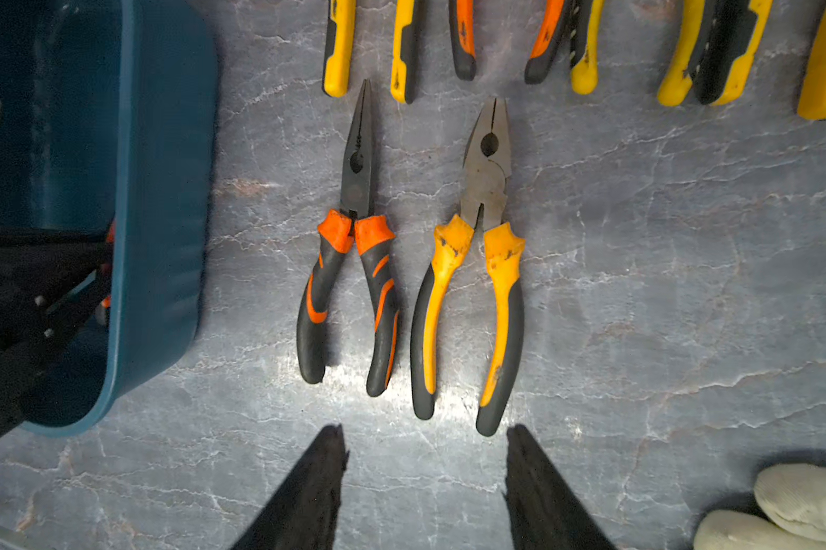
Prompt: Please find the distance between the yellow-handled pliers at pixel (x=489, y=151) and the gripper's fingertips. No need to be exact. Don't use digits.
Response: one hundred thirty-two millimetres

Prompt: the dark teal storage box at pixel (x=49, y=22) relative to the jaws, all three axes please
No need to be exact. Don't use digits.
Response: two hundred fifty-three millimetres left, one hundred eight millimetres up and two hundred thirteen millimetres forward

